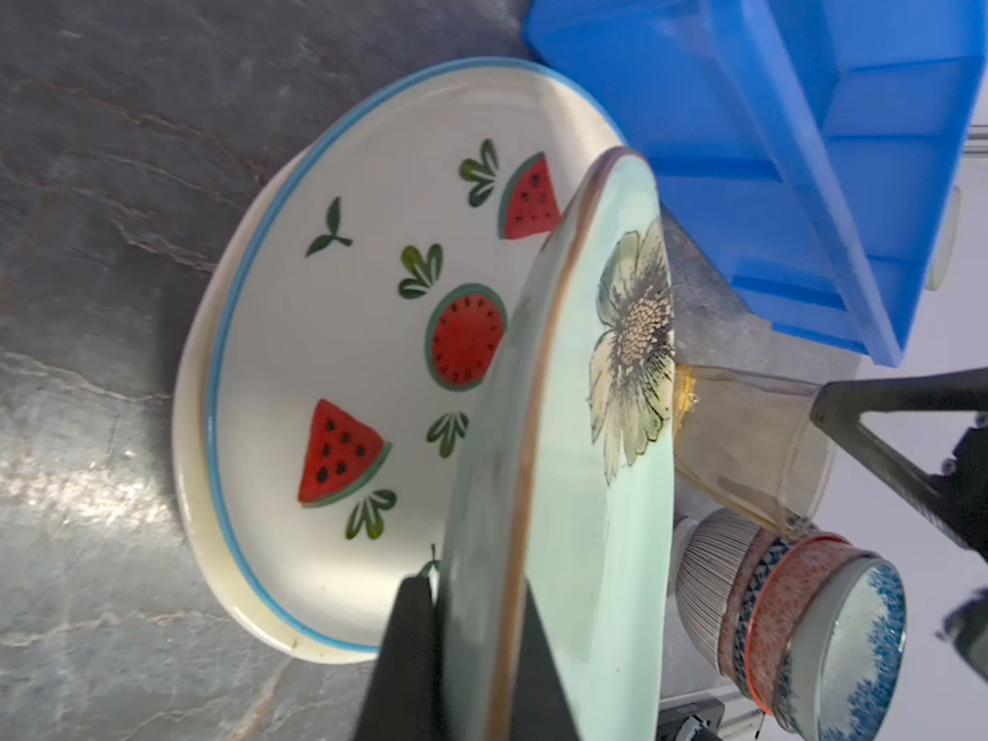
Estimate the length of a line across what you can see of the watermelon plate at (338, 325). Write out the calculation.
Actual span: about 18.0 cm
Opposite edges: (232, 617), (483, 58)
Apparent span = sqrt((483 - 232)^2 + (617 - 58)^2) = 613 px
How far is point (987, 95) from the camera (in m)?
0.701
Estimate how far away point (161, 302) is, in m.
0.160
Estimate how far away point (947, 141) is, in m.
0.402
